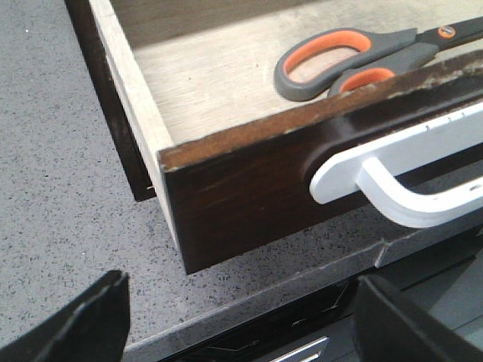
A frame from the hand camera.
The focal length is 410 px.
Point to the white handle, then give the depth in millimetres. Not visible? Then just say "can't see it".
(422, 209), 148 mm

